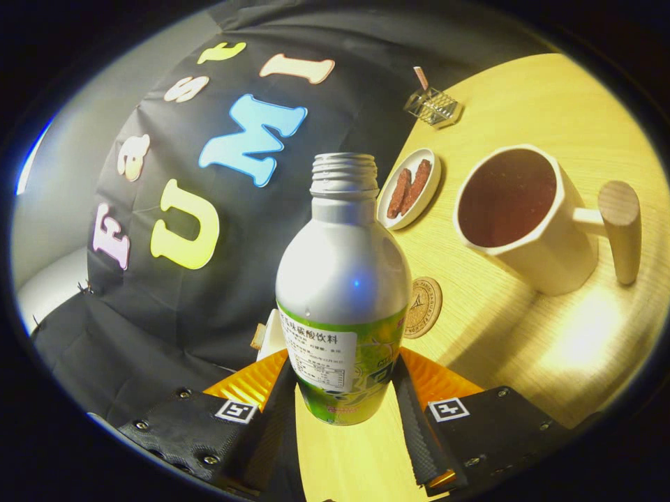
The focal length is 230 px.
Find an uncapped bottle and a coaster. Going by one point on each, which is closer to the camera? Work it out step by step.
Uncapped bottle: pixel (343, 279), depth ≈ 8.2 cm
Coaster: pixel (423, 307), depth ≈ 29.7 cm
Comparison: 8.2 < 29.7
Closer: uncapped bottle
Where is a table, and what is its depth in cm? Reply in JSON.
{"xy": [519, 335], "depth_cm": 15.2}
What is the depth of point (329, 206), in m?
0.09
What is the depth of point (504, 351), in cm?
15.8
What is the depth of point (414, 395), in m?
0.09
